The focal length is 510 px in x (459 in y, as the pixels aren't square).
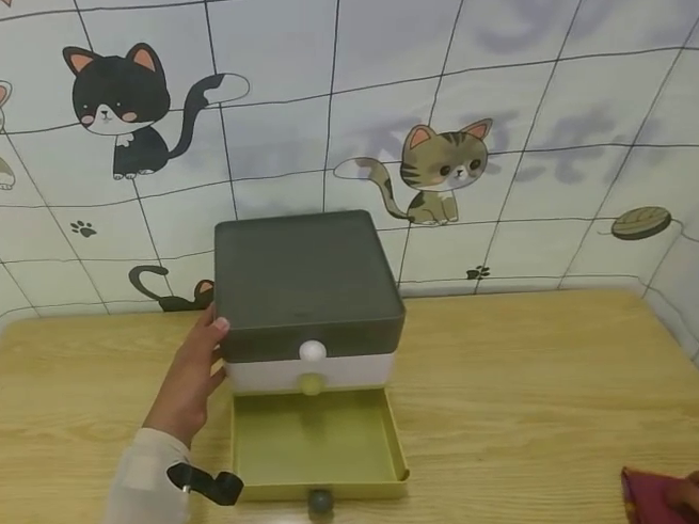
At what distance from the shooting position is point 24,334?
2.363 ft

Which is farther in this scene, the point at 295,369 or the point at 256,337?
the point at 295,369

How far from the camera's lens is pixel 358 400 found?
66.8cm

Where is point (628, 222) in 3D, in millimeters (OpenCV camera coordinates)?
(356, -57, 787)

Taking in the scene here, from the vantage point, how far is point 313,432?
65.3cm

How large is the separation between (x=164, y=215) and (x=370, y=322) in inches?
12.03

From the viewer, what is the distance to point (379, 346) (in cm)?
56.9

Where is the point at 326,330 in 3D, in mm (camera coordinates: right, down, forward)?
(-24, 79, 536)

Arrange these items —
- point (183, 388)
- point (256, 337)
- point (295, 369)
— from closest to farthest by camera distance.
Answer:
point (183, 388) < point (256, 337) < point (295, 369)

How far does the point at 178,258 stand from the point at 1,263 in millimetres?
263

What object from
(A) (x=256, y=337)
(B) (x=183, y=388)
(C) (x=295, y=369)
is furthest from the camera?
(C) (x=295, y=369)

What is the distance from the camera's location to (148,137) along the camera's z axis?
551 mm

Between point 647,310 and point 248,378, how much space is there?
617mm

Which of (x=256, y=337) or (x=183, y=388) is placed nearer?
(x=183, y=388)

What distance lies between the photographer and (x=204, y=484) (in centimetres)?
43.5

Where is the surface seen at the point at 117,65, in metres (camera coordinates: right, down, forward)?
(-0.228, -0.221, 0.478)

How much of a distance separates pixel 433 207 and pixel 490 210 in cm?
7.7

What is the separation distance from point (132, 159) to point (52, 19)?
17.6 cm

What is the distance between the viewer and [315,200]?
689 millimetres

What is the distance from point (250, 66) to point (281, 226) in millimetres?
223

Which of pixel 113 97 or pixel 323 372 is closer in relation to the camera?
pixel 113 97

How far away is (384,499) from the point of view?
0.587 m

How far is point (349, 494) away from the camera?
1.888ft
